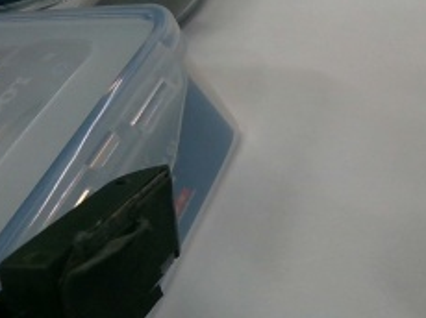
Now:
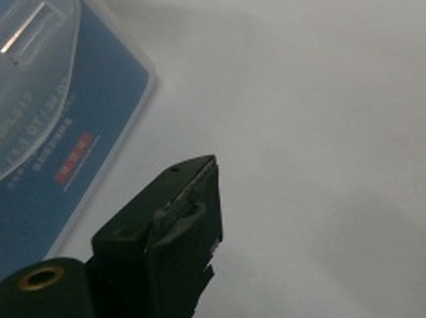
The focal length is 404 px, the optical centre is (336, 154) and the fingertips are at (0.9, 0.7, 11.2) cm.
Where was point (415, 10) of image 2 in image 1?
out of view
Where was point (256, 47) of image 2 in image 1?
[329, 101]
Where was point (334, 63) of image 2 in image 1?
[402, 113]
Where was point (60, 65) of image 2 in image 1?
[171, 131]
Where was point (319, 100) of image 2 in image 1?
[390, 148]
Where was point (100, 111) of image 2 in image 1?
[197, 168]
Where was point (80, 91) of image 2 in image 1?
[183, 152]
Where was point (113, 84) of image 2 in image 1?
[207, 143]
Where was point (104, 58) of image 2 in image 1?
[202, 121]
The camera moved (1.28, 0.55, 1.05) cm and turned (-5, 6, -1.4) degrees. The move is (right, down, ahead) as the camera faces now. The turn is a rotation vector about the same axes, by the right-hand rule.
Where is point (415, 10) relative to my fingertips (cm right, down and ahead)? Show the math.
Match in image 1: out of view, so can't triangulate
Depth ≈ 17.1 cm
Right of the camera = (x - centre x) × depth / focal length = (415 - 336) × 17.1 / 404 = 3.3 cm
Down from the camera = (y - centre y) × depth / focal length = (10 - 154) × 17.1 / 404 = -6.1 cm
From the fingertips = (right, down, depth) - fingertips = (3.3, -6.1, 17.1) - (0.9, 0.7, 11.2) = (2.4, -6.8, 5.9) cm
Between the fingers? no
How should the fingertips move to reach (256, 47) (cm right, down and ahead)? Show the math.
Match in image 1: (329, 101)
Lens distortion: small
Corrected for the turn = (329, 101) rotated by (5, -6, 1.4) degrees = (288, 63)
Parallax in x = 288 - 256 = 32 px
Pixels from centre = 288 - 336 = -48 px
Depth = (focal length × move right - pixels from centre × move ahead) / parallax = (404 × 1.28 - (-48) × 1.05) / 32 = (517.12 - (-50.4)) / 32 = 567.52 / 32 = 17.7 cm
Right of the camera = (x - centre x) × depth / focal length = (256 - 336) × 17.7 / 404 = -3.5 cm
Down from the camera = (y - centre y) × depth / focal length = (47 - 154) × 17.7 / 404 = -4.7 cm
From the fingertips = (right, down, depth) - fingertips = (-3.5, -4.7, 17.7) - (0.9, 0.7, 11.2) = (-4.4, -5.4, 6.5) cm
Between the fingers? no
